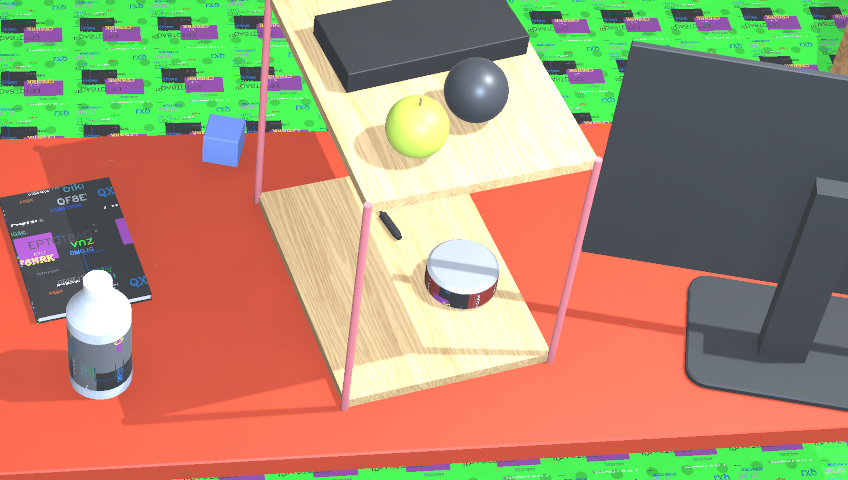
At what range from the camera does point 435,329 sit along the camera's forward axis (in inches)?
84.89

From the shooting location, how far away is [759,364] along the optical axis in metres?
2.175

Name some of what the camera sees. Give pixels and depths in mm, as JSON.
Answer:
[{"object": "plug", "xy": [390, 225], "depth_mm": 2246}, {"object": "bottle", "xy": [99, 338], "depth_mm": 1981}]

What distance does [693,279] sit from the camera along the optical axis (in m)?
2.257

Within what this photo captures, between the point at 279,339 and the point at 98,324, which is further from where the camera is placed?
the point at 279,339

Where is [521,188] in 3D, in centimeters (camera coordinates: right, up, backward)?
(12.1, 6.4, -234.3)

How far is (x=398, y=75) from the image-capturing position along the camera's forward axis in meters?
1.961

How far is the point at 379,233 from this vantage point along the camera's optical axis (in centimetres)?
224.8

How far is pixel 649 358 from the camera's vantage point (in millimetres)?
2177

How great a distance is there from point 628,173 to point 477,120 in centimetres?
21.3

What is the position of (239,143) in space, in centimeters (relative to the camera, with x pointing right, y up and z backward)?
(-22.4, 11.7, -229.8)

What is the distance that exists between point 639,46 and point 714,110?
114 mm

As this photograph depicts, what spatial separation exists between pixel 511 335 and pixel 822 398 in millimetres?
361

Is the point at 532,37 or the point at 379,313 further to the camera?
the point at 532,37

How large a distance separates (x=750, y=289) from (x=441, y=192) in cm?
54.3

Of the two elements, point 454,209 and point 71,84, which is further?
point 71,84

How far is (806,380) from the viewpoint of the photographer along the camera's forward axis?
2.166 metres

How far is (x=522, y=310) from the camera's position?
86.20 inches
